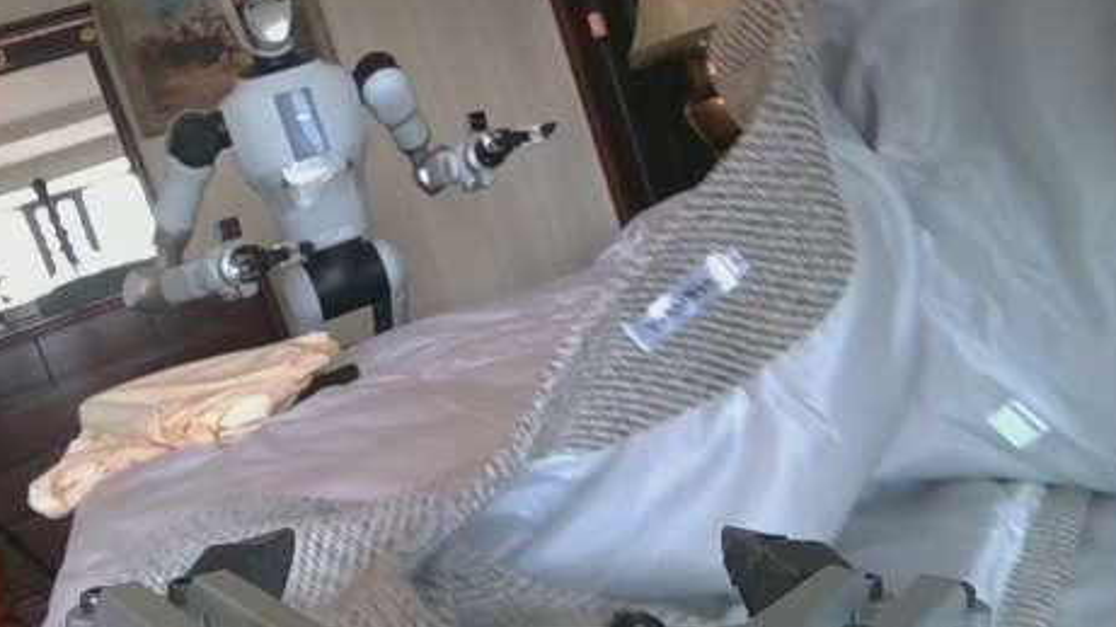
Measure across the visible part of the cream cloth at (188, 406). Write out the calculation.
Actual size ≈ 46.1 cm
Endpoints: (55, 466), (333, 341)
Size in the image = sqrt((333 - 55)^2 + (466 - 341)^2) = 305 px
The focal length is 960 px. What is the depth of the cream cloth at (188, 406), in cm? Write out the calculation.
Distance = focal length * actual size / size in the image = 960 * 46.1 / 305 = 145.1 cm
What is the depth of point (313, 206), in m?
1.98
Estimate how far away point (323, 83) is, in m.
1.94
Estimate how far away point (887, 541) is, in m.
0.44
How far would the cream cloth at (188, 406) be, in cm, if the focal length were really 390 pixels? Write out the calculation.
Distance = focal length * actual size / size in the image = 390 * 46.1 / 305 = 58.9 cm
